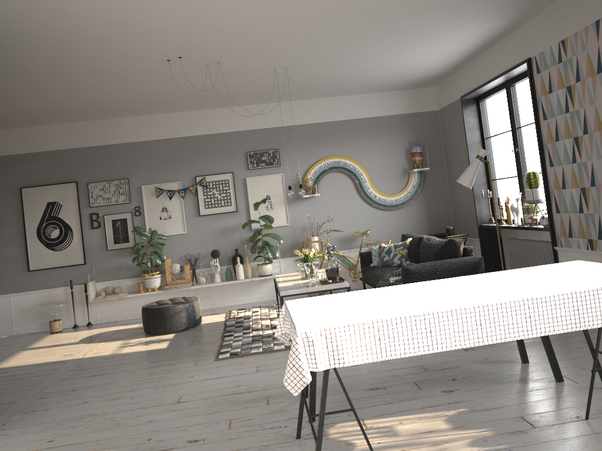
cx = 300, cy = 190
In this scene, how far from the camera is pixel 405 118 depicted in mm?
8251

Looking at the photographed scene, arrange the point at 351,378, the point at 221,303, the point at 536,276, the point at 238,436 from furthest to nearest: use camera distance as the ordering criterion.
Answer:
the point at 221,303 → the point at 351,378 → the point at 238,436 → the point at 536,276

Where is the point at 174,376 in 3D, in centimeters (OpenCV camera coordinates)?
(-110, 162, 453)

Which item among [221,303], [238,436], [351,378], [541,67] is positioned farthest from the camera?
[221,303]

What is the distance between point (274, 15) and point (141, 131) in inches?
160

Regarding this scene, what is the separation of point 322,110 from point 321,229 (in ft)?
6.14

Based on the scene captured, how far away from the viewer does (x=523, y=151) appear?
21.0 ft

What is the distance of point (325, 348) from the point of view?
2.27 m

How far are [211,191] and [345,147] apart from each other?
219 centimetres

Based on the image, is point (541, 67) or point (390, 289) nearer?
point (390, 289)

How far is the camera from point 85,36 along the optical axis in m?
4.45

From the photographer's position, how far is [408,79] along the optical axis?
7568 millimetres

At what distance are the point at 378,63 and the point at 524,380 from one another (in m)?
4.17

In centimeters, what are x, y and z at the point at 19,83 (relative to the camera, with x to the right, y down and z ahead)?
(-298, -114, 552)

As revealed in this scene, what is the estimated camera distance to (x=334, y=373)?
4.08 meters

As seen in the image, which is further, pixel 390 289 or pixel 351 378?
pixel 351 378

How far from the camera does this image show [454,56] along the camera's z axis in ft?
21.6

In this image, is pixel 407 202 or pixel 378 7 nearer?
pixel 378 7

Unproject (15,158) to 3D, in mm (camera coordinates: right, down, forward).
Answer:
(-4211, -460, 7674)

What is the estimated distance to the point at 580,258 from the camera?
510 cm

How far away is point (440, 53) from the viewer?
6338mm

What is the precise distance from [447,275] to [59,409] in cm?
374

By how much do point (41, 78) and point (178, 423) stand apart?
153 inches
